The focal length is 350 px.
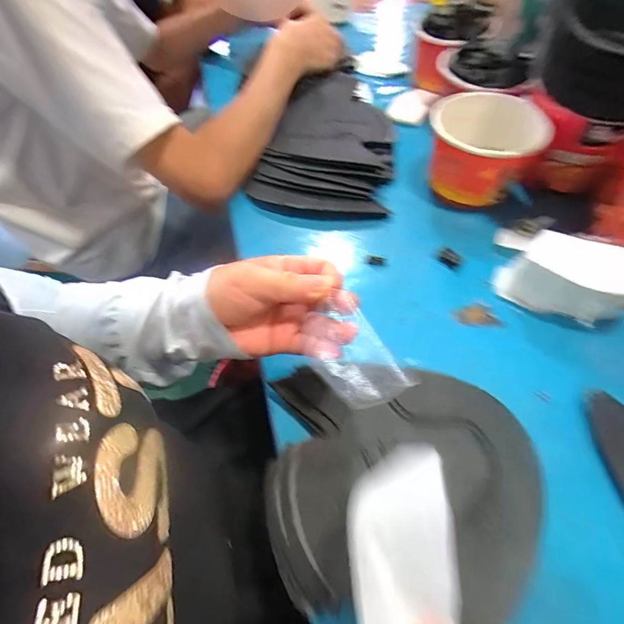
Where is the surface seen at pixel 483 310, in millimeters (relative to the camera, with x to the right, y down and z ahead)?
(173, -1, 355)

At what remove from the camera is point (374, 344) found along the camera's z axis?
0.678 feet

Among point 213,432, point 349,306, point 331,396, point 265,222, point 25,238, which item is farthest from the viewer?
point 25,238

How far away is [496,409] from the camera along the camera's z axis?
0.279m

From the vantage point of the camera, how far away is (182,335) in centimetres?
26.8

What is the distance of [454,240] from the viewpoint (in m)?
0.401

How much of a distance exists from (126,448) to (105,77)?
1.103ft

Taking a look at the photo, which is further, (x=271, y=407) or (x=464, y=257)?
(x=464, y=257)

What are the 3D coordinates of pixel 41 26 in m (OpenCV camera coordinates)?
(-0.229, -0.242, 0.298)

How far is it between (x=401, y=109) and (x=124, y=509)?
61.8 cm

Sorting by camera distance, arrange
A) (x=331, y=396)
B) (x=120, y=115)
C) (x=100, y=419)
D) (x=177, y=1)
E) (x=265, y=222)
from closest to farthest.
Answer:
(x=100, y=419) → (x=331, y=396) → (x=120, y=115) → (x=265, y=222) → (x=177, y=1)

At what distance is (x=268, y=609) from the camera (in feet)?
1.006

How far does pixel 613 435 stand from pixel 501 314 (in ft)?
0.427

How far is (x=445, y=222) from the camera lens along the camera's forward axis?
42.2 cm

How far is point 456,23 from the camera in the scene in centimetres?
53.2

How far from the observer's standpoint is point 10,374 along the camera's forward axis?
17.7 cm

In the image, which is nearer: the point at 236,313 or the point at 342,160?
the point at 236,313

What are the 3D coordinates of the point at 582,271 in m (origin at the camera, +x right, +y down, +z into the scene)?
(0.272, -0.041, 0.355)

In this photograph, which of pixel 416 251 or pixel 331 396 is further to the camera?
pixel 416 251

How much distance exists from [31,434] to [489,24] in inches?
27.53

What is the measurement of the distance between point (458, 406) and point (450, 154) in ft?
0.897

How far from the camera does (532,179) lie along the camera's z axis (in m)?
0.437

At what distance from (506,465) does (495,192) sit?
304 mm
